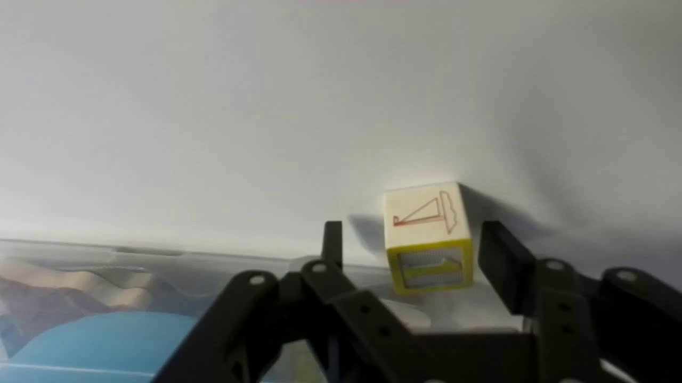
**The cube @ (429, 240): how wide (meters)? No need to be exact.**
about 0.03m

**Please tell me the depth of the cube @ (429, 240) as seen from the camera. Measure in meters. No need to be exact.**
about 0.14m

